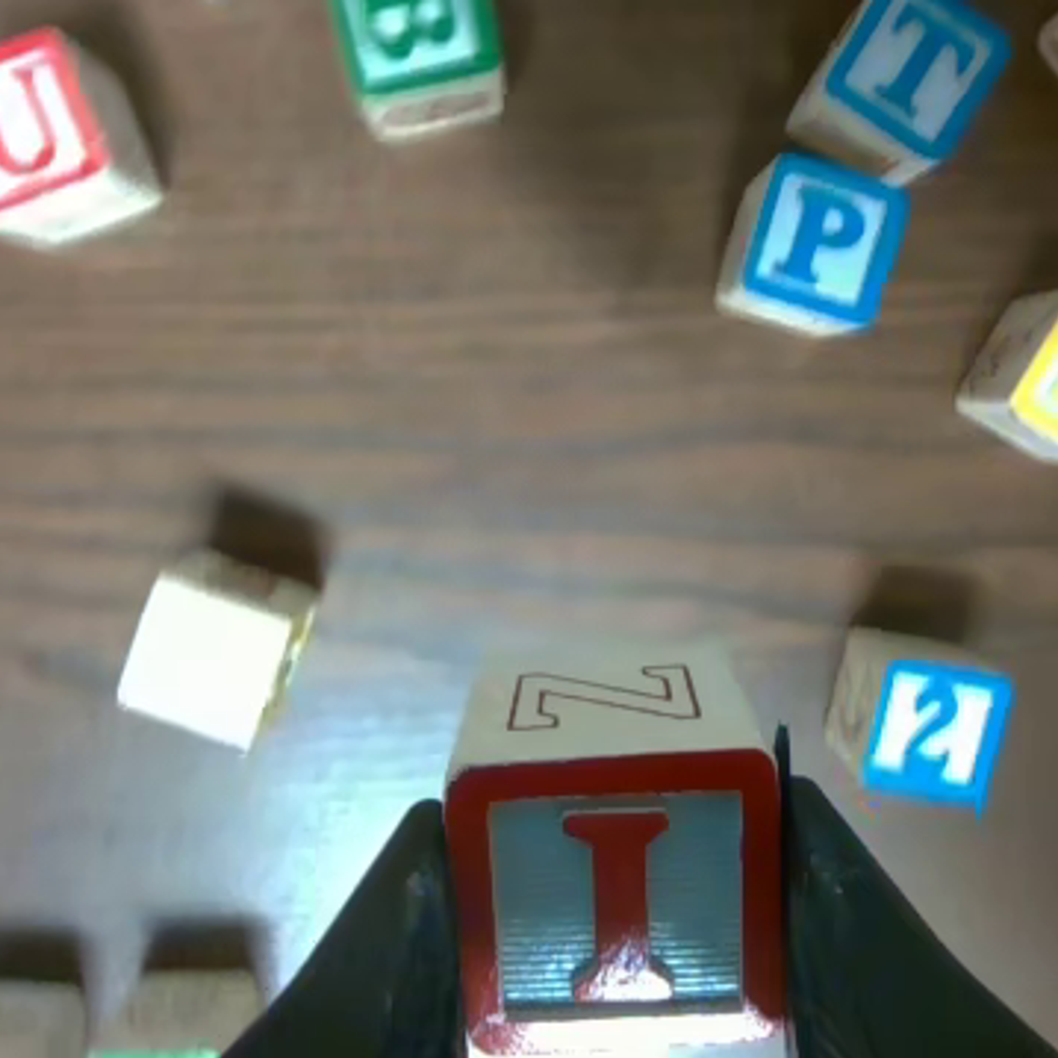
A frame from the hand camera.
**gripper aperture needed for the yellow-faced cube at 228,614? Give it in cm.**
3.2

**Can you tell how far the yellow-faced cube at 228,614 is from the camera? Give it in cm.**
20.2

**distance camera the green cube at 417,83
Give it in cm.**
19.0

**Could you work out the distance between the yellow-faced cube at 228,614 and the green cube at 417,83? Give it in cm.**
11.5

